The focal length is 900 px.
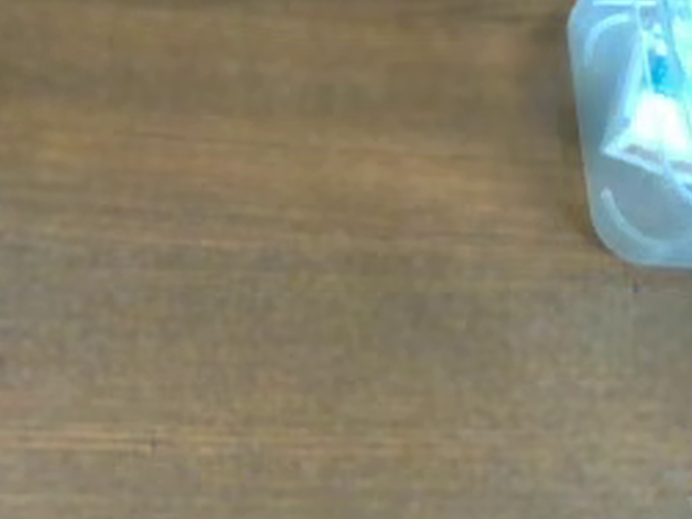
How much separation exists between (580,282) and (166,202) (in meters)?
0.151

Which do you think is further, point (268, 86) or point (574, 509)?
point (268, 86)

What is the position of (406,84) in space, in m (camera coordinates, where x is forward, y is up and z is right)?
(0.343, 0.068, 0.023)

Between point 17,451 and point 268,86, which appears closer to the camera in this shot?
point 17,451

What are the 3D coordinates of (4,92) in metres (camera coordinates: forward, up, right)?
(0.320, 0.061, -0.127)

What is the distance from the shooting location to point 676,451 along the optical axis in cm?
31.6

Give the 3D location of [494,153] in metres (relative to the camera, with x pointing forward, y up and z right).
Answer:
(0.340, 0.040, 0.056)

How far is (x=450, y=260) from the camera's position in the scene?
0.324 meters

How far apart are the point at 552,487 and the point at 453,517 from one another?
0.115ft

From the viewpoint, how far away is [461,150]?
33.8 centimetres

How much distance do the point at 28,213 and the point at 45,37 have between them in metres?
0.072

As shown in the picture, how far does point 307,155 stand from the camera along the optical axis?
12.95 inches

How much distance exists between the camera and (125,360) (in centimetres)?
29.8

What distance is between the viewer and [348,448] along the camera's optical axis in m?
0.301

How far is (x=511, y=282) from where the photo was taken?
1.066ft

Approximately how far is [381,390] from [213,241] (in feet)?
0.253

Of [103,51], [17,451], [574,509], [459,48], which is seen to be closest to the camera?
[17,451]

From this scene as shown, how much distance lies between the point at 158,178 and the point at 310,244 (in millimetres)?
59

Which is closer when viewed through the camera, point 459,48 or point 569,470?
point 569,470

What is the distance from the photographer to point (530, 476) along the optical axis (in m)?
0.307

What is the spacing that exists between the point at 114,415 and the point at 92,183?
0.268 feet

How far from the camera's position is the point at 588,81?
335 mm

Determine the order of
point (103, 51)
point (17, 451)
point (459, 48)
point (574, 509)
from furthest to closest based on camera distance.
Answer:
point (459, 48) → point (103, 51) → point (574, 509) → point (17, 451)
